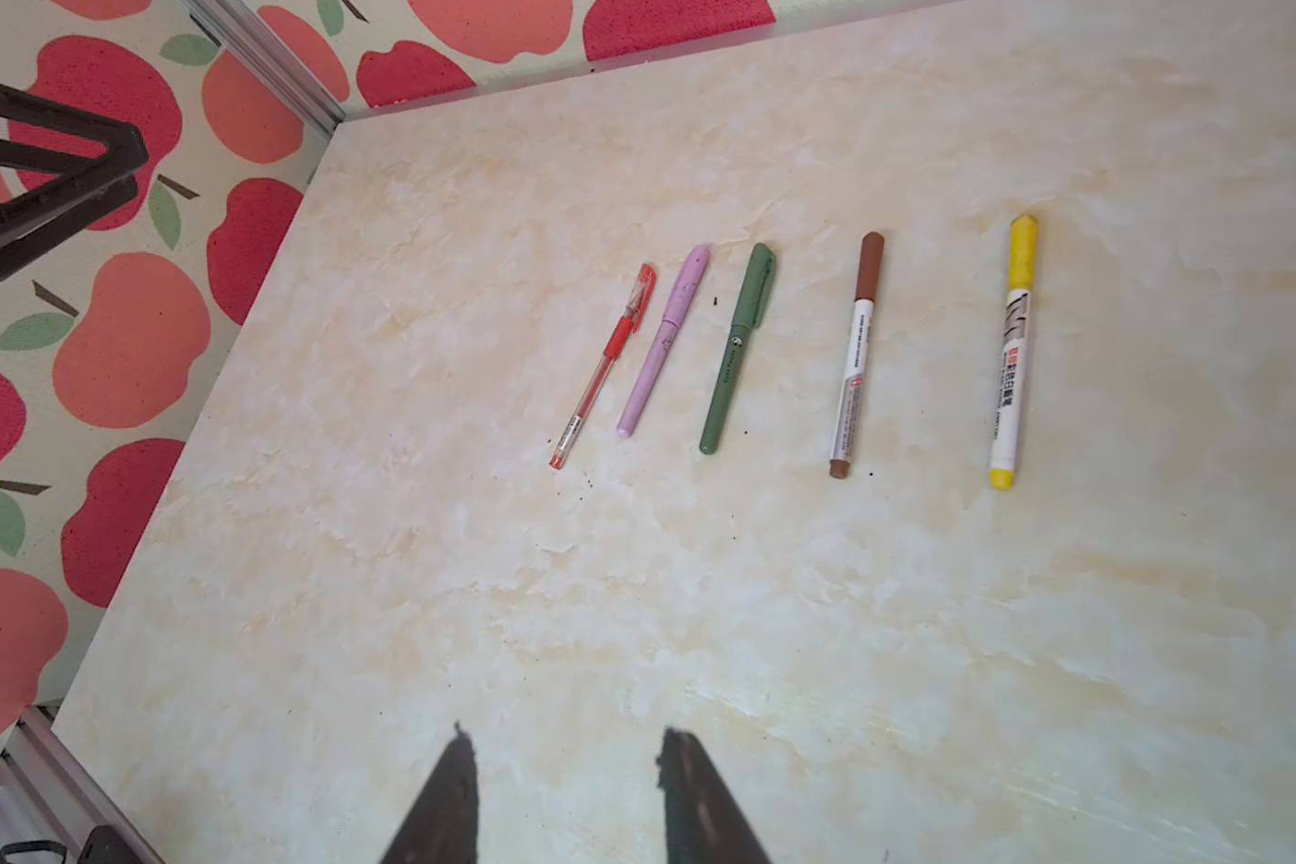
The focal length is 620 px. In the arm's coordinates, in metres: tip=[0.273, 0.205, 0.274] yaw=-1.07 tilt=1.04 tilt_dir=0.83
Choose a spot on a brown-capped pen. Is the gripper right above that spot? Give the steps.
Brown-capped pen: pixel (875, 242)
Spot straight below the gripper: (824, 762)
Error right in the image: about 0.080 m
Error up in the image: about 0.257 m
Image right, in the arm's axes = (cos(yaw), sin(yaw)) = (cos(-1.07), sin(-1.07)) = (0.480, -0.877)
Image up, in the arm's axes = (-sin(yaw), cos(yaw)) = (0.877, 0.480)
Move = error right * image right + error up * image up = 0.080 * (0.480, -0.877) + 0.257 * (0.877, 0.480) = (0.264, 0.053) m
Goal = tip + move = (0.273, 0.205) + (0.264, 0.053) = (0.537, 0.258) m
Distance to move = sqrt(0.264^2 + 0.053^2) = 0.269 m
Lined up (within 0.02 m)? 0.269 >= 0.02, so no
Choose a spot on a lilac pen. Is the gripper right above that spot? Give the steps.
Lilac pen: pixel (690, 276)
Spot straight below the gripper: (824, 762)
Error right in the image: about -0.033 m
Error up in the image: about 0.279 m
Image right, in the arm's axes = (cos(yaw), sin(yaw)) = (cos(-1.07), sin(-1.07)) = (0.480, -0.877)
Image up, in the arm's axes = (-sin(yaw), cos(yaw)) = (0.877, 0.480)
Move = error right * image right + error up * image up = -0.033 * (0.480, -0.877) + 0.279 * (0.877, 0.480) = (0.229, 0.163) m
Goal = tip + move = (0.273, 0.205) + (0.229, 0.163) = (0.502, 0.368) m
Distance to move = sqrt(0.229^2 + 0.163^2) = 0.281 m
Lined up (within 0.02 m)? 0.281 >= 0.02, so no
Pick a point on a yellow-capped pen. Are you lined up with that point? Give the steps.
Yellow-capped pen: pixel (1023, 238)
Spot straight below the gripper: (824, 762)
Error right in the image: about 0.147 m
Error up in the image: about 0.231 m
Image right, in the arm's axes = (cos(yaw), sin(yaw)) = (cos(-1.07), sin(-1.07)) = (0.480, -0.877)
Image up, in the arm's axes = (-sin(yaw), cos(yaw)) = (0.877, 0.480)
Move = error right * image right + error up * image up = 0.147 * (0.480, -0.877) + 0.231 * (0.877, 0.480) = (0.273, -0.018) m
Goal = tip + move = (0.273, 0.205) + (0.273, -0.018) = (0.546, 0.187) m
Distance to move = sqrt(0.273^2 + (-0.018)^2) = 0.274 m
Lined up (within 0.02 m)? 0.274 >= 0.02, so no
